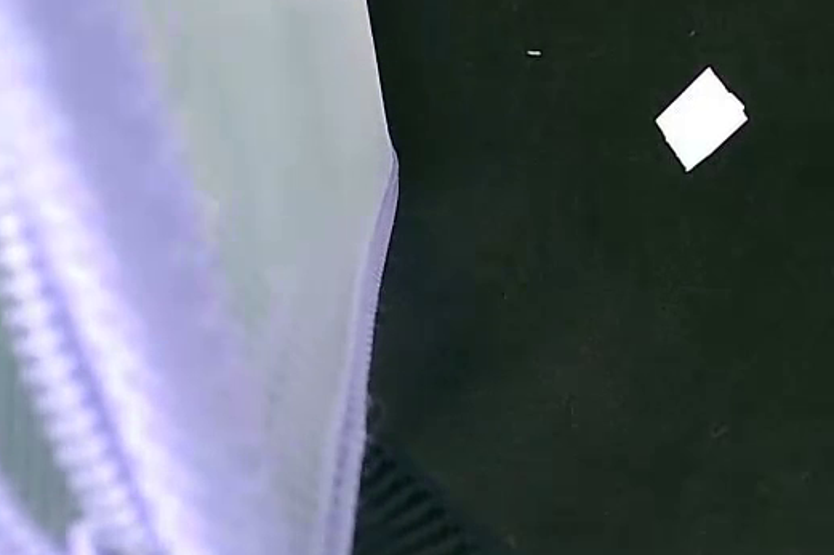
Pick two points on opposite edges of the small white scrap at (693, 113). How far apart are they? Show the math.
True span ≈ 2.3 cm
Opposite edges: (677, 95), (722, 145)
Span in pixels = √((722 − 677)² + (145 − 95)²) = 67 px
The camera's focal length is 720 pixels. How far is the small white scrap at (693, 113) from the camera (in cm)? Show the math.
Depth = focal length × true span / span in pixels = 720 × 2.3 / 67 = 24.7 cm
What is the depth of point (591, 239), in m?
0.245
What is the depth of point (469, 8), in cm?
22.6
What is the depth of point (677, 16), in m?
0.226
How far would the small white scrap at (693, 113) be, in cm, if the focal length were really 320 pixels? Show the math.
Depth = focal length × true span / span in pixels = 320 × 2.3 / 67 = 11.0 cm
